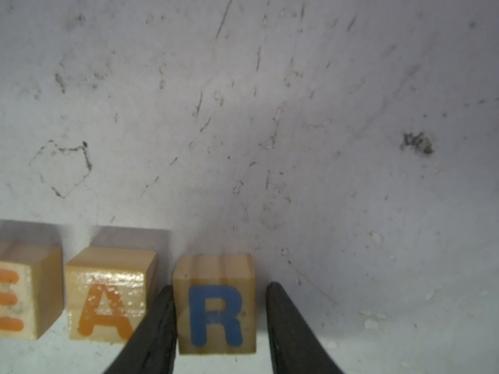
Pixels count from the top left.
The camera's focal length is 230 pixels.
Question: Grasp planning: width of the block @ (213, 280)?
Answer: ~29 mm

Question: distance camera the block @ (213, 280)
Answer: ~82 mm

